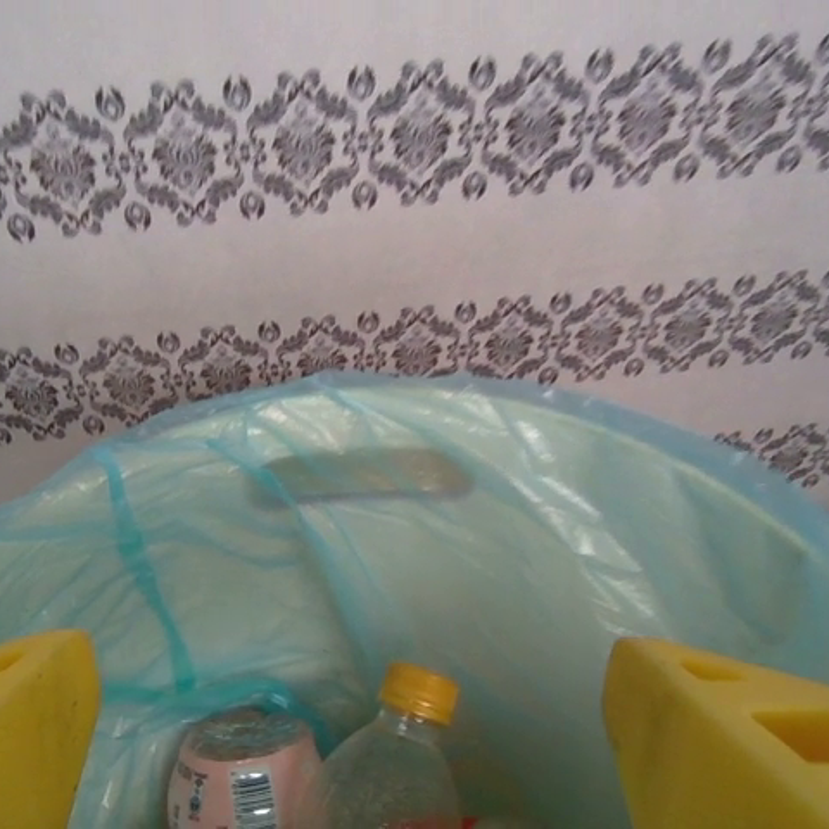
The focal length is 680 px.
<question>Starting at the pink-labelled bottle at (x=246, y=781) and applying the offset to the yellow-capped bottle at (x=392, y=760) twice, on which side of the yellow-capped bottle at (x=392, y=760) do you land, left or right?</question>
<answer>right</answer>
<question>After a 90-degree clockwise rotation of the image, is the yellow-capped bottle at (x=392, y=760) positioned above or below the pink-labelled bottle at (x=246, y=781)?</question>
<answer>below</answer>
